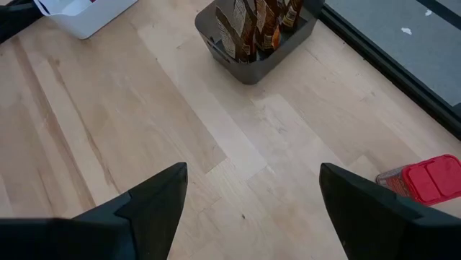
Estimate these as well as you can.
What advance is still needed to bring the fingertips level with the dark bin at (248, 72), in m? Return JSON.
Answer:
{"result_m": 0.291}
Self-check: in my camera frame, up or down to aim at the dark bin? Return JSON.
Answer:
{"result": "up"}
